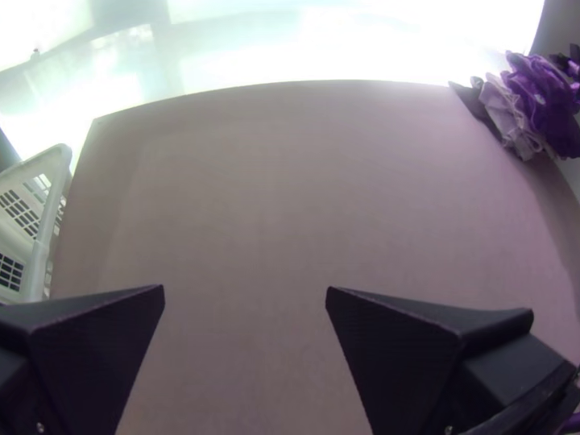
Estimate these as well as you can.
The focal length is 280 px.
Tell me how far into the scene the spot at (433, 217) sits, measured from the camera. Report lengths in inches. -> 14.4 in from the camera.
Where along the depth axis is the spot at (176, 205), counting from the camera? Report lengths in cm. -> Estimated at 34.3 cm.
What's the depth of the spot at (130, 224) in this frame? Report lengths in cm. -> Estimated at 32.1 cm.
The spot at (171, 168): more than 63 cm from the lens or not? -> No
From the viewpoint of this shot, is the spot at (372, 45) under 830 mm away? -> Yes
